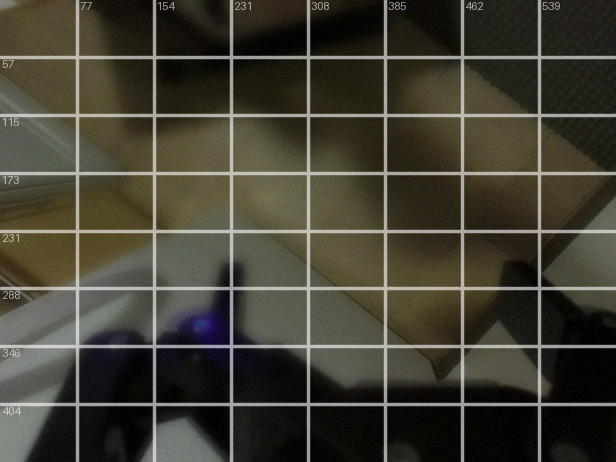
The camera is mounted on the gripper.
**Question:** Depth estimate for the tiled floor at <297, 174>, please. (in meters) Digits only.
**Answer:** 1.47

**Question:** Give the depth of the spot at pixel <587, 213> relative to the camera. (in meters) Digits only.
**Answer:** 1.38

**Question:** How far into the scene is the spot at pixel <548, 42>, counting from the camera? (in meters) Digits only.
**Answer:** 1.36

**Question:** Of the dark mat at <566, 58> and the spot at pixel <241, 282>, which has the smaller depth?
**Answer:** spot at pixel <241, 282>

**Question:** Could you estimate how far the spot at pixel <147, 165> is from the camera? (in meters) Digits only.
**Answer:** 1.50

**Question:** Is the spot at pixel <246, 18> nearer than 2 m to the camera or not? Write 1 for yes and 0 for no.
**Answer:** 1

